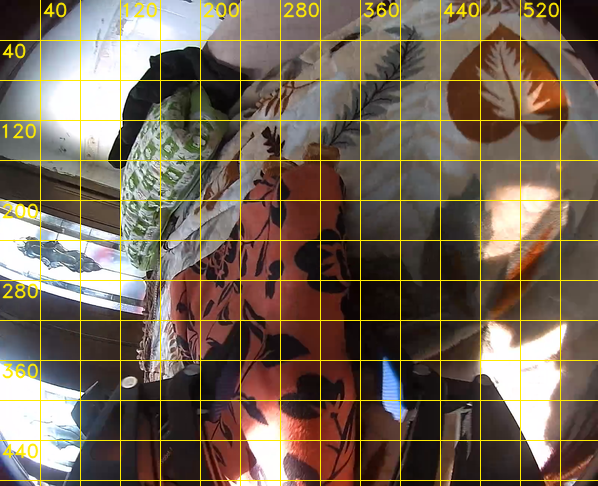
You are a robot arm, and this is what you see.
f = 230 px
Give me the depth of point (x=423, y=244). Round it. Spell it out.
five inches
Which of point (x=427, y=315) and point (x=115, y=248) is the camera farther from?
point (x=115, y=248)
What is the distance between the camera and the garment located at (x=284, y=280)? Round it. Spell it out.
four inches
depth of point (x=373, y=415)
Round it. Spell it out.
four inches
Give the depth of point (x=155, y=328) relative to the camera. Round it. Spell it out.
twenty inches
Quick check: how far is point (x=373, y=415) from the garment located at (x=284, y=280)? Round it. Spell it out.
four inches
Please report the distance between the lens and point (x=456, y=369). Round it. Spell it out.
three inches
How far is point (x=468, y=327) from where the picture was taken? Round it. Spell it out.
three inches
